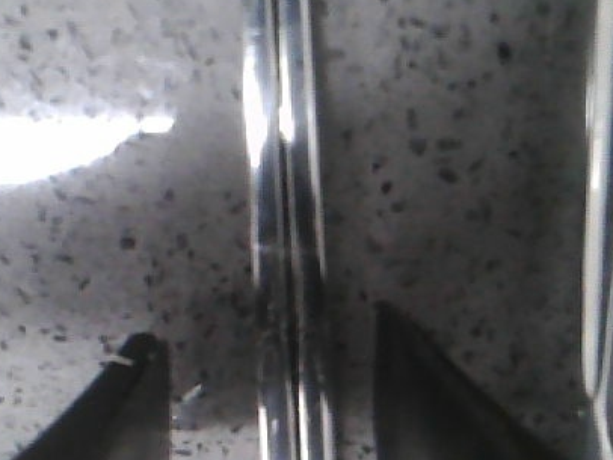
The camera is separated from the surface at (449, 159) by 12.0cm.
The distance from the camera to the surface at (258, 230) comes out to 12.2cm.
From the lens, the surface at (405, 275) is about 12.7cm away.
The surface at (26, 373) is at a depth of 12.9cm.
